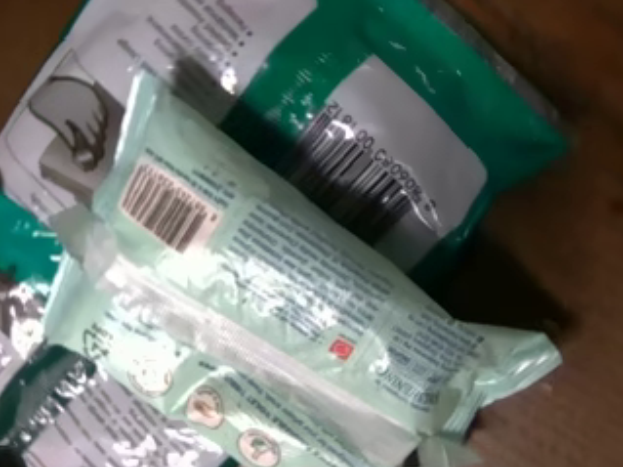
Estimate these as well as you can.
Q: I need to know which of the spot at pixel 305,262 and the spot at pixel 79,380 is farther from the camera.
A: spot at pixel 79,380
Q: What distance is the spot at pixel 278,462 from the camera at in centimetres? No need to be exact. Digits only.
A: 17
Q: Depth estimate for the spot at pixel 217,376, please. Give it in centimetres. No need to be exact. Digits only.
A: 17
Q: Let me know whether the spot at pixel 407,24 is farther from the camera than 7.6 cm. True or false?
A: true
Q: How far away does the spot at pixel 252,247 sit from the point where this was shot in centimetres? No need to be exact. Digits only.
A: 16
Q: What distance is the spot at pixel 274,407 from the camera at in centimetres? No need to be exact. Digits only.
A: 17
